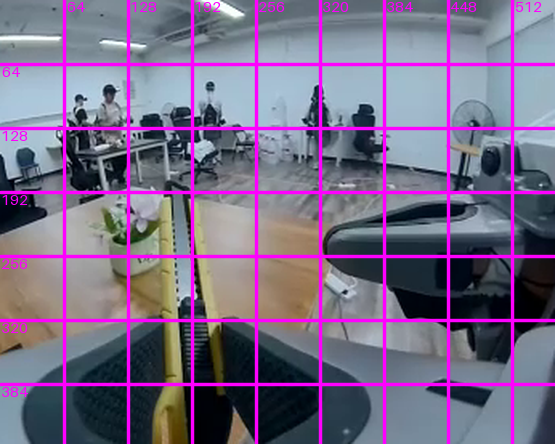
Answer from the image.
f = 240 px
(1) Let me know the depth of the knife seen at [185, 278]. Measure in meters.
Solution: about 0.12m
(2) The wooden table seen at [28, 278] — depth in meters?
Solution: about 0.37m
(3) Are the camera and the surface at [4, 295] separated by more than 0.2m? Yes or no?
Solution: yes
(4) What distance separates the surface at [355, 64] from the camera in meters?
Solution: about 4.40m
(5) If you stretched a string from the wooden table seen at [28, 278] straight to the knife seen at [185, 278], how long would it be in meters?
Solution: about 0.60m
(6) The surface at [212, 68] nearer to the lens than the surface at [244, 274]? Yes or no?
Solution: no
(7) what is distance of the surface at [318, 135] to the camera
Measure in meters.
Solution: about 4.74m
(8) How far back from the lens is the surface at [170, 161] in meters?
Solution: about 4.46m
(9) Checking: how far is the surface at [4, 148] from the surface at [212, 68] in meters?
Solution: about 5.10m
